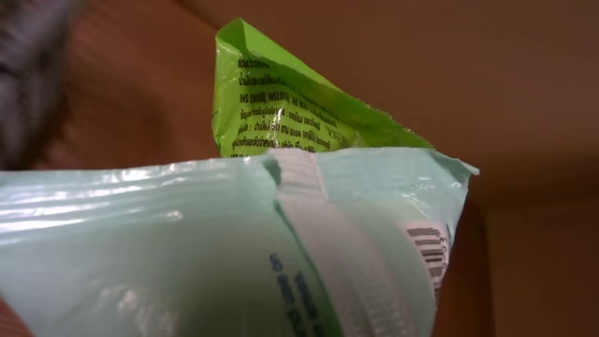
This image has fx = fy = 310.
<question>the camera and the spot at (584, 135) less than 46 centimeters apart?</question>
<answer>no</answer>
<question>please estimate depth for the spot at (195, 153)
Report lengths in cm.</question>
<answer>~51.3 centimeters</answer>
<question>Along the optical axis, what's the offset from the spot at (23, 165) to the spot at (111, 85) in cm?</question>
<answer>~8.7 centimeters</answer>
<question>Which one's further back, the spot at (493, 78) or the spot at (508, 124)?</question>
<answer>the spot at (508, 124)</answer>
<question>Camera distance of the spot at (482, 153) in cm?</question>
<answer>~76.0 centimeters</answer>
<question>Taking depth into account, what's the distance between the spot at (482, 153) and the spot at (493, 78) in cm?</question>
<answer>~25.2 centimeters</answer>
